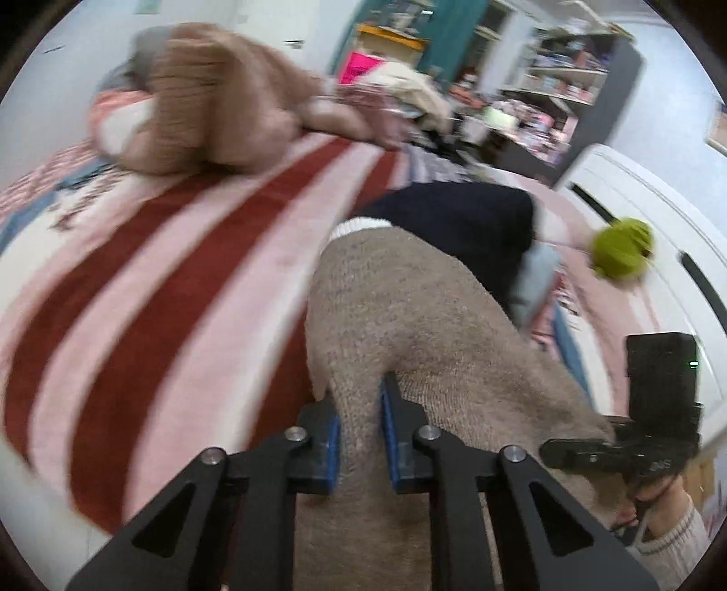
<question>How far from the camera would you say pixel (x=332, y=456) is? Answer in inches. Tell me briefly.</question>
<answer>Roughly 2.8 inches.</answer>
<question>Is the distance from the camera to pixel (x=397, y=179) greater than the distance to pixel (x=231, y=256)? (yes/no)</question>
<answer>yes</answer>
<question>distance between pixel (x=332, y=456) and pixel (x=571, y=311)? Answer in inches. Answer in a sentence.</question>
<answer>That's roughly 28.4 inches.</answer>
<question>Can you see whether pixel (x=563, y=284) or pixel (x=523, y=233) is farther from the camera? Answer in a sentence.</question>
<answer>Pixel (x=563, y=284) is deeper.</answer>
<question>Which is closer: pixel (x=571, y=311), pixel (x=571, y=289)? Answer in a sentence.</question>
<answer>It looks like pixel (x=571, y=311) is nearer.</answer>
<question>Give me the direct distance from pixel (x=523, y=233) to pixel (x=571, y=289). Answer in inches. Tell me briefly.</question>
<answer>Looks like 22.5 inches.</answer>
